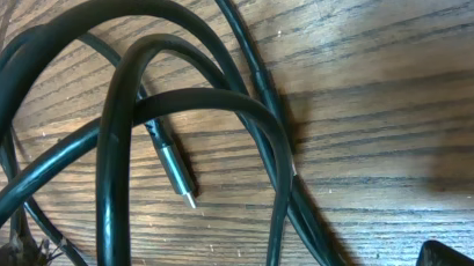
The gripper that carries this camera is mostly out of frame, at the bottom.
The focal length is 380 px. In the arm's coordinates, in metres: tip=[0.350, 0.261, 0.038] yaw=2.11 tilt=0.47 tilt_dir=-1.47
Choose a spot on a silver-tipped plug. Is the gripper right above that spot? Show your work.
Silver-tipped plug: at (177, 174)
Going straight down, the gripper lands at: (280, 201)
Error right in the image: about -0.044 m
Error up in the image: about 0.000 m
Image right, in the arm's axes = (cos(yaw), sin(yaw)) = (cos(2.11), sin(2.11)) = (-0.513, 0.858)
Image up, in the arm's axes = (-sin(yaw), cos(yaw)) = (-0.858, -0.513)
Move = error right * image right + error up * image up = -0.044 * (-0.513, 0.858) + 0.000 * (-0.858, -0.513) = (0.023, -0.038) m
Goal = tip + move = (0.350, 0.261) + (0.023, -0.038) = (0.373, 0.223) m
Distance to move = sqrt(0.023^2 + (-0.038)^2) = 0.044 m
Lined up (within 0.02 m)? 0.044 >= 0.02, so no
